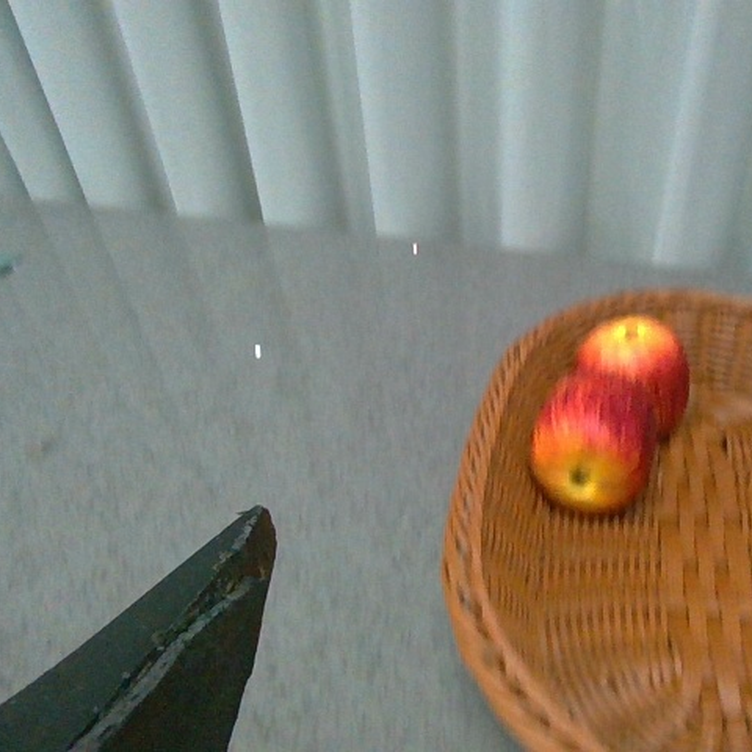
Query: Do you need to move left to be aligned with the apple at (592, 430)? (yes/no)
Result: no
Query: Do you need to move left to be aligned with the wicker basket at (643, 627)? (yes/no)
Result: no
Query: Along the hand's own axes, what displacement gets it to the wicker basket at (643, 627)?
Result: right 69 mm / down 165 mm / forward 110 mm
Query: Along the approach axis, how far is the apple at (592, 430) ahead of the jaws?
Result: 173 mm
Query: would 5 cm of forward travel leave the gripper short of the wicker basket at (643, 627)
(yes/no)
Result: yes
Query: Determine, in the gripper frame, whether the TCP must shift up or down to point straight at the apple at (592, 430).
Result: down
